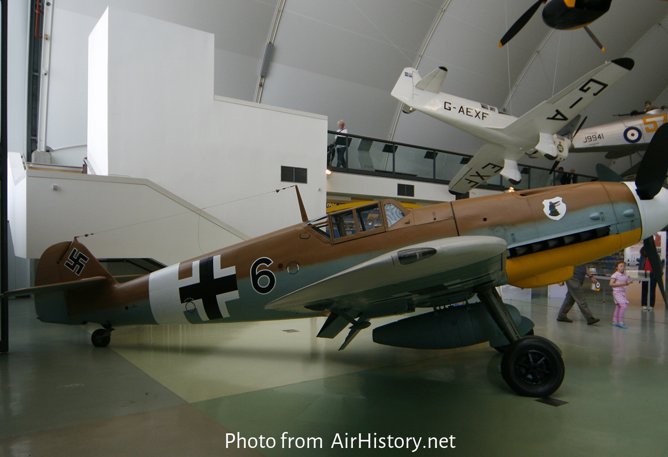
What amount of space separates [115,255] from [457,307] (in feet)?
20.9

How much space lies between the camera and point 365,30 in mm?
16985

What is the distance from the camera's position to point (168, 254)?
8015mm

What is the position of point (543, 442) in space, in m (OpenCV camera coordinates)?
(1.56, 1.58, 2.87)

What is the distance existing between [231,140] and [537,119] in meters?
7.70

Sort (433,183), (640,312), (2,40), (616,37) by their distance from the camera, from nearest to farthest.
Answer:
(2,40)
(640,312)
(433,183)
(616,37)

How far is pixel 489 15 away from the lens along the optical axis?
1717 cm

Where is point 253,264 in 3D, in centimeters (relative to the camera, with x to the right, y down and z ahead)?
(-101, 46, 498)

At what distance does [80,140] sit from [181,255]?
8.84m

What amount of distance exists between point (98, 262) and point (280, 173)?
5128 millimetres

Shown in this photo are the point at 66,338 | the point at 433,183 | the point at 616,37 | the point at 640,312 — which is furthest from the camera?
the point at 616,37

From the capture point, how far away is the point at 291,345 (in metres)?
6.23

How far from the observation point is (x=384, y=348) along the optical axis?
19.9ft

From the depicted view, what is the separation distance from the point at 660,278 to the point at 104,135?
10233 mm

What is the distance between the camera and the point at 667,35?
61.7 ft

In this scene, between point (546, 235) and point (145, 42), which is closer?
point (546, 235)

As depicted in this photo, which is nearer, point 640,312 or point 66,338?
point 66,338

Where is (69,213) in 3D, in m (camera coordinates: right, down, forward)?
(-4.85, -0.27, 7.33)

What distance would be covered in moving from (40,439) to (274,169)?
7.82 m

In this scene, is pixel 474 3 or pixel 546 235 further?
pixel 474 3

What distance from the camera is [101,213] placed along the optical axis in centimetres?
755

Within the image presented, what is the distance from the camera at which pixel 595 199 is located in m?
4.21

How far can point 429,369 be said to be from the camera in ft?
15.9
